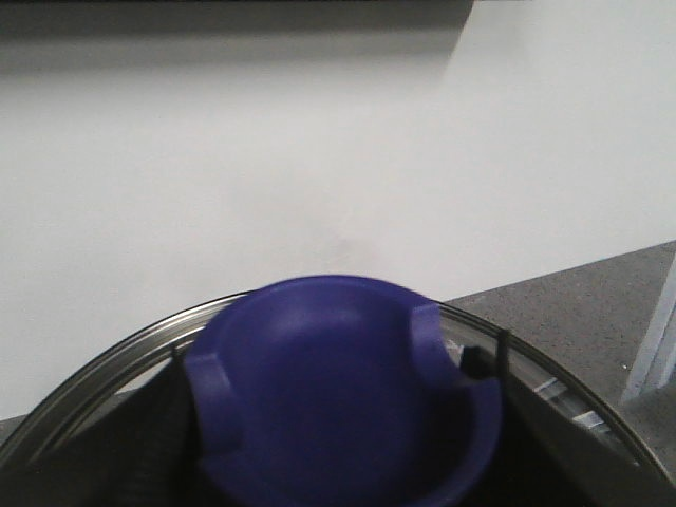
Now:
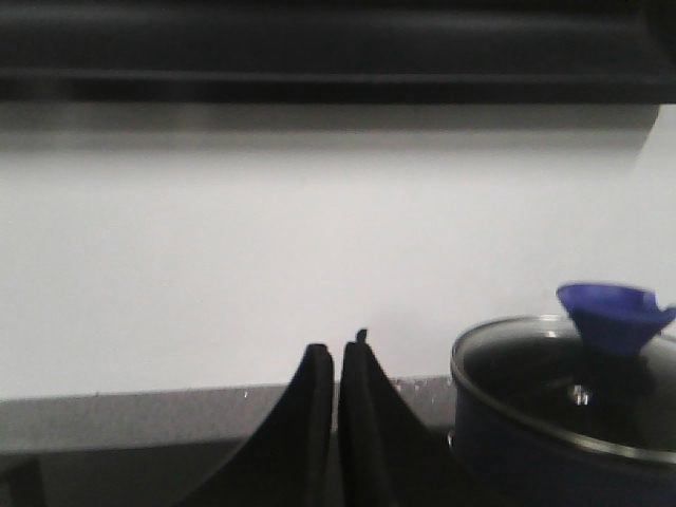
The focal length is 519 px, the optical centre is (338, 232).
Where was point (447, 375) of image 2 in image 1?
hidden
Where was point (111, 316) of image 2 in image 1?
out of view
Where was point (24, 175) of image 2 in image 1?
out of view
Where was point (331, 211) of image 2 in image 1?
[15, 175]
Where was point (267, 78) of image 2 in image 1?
out of view
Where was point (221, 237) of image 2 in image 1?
out of view
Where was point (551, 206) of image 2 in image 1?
[348, 139]
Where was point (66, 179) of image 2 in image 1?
out of view
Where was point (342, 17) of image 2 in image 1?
out of view
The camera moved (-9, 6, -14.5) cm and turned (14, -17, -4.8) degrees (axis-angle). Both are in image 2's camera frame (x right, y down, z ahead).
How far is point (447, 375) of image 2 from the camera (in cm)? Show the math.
In image 1: hidden, so can't triangulate
Depth by eye ≈ 57.0 cm
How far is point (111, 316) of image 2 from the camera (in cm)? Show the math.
In image 1: out of view, so can't triangulate
Depth by eye ≈ 52.0 cm
